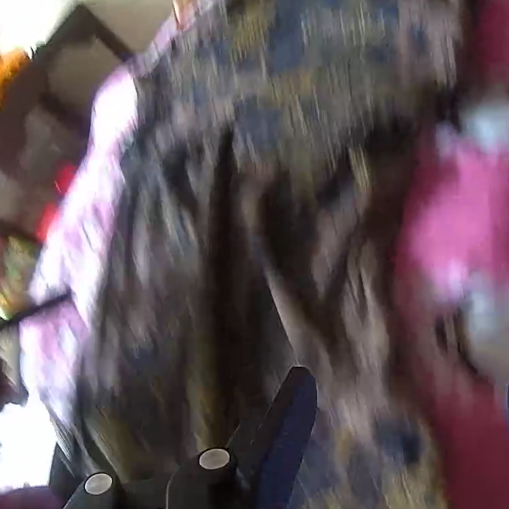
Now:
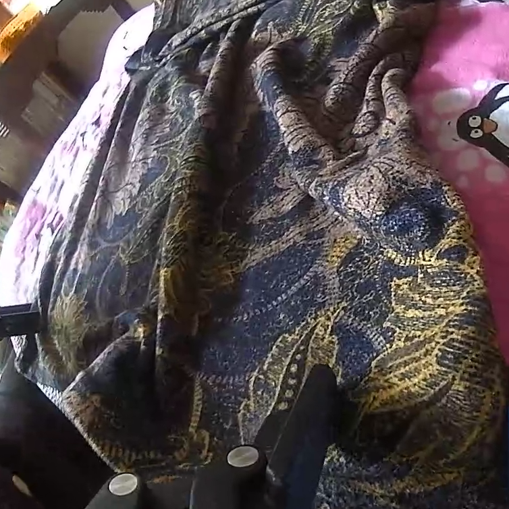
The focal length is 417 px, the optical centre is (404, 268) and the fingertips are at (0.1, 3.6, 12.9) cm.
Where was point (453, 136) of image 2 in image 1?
[430, 344]
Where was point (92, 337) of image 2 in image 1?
[142, 468]
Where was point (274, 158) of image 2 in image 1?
[277, 337]
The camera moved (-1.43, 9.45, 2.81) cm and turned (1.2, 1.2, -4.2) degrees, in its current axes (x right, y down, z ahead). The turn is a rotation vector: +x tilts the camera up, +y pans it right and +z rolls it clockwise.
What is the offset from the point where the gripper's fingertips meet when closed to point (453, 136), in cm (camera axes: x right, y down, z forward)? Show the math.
Match in image 1: (430, 344)
Lens distortion: small
Corrected for the turn = (430, 344) rotated by (-1.2, -1.2, 4.2) degrees = (415, 354)
Shift in y = 354 - 136 = 218 px
Pixels from centre = 354 - 268 = 86 px
Depth = (focal length * move down - pixels from centre * move ahead) / shift = (417 * 9.45 - 86 * 2.81) / 218 = (3940.65 - 241.66) / 218 = 3698.99 / 218 = 17.0 cm
Right of the camera: about 2.1 cm
Down from the camera: about -5.6 cm
Offset = (right, down, depth) - fingertips = (2.1, -5.6, 17.0) - (0.1, 3.6, 12.9) = (2.0, -9.2, 4.1) cm
Would the fingertips close on that exact spot? no
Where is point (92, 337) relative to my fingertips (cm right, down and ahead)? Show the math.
Match in image 1: (142, 468)
Lens distortion: too large to triangulate
Depth: about 20.0 cm
Right of the camera: about -19.2 cm
Down from the camera: about 4.3 cm
Offset = (right, down, depth) - fingertips = (-19.2, 4.3, 20.0) - (0.1, 3.6, 12.9) = (-19.3, 0.7, 7.1) cm
Would the fingertips close on that exact spot? no
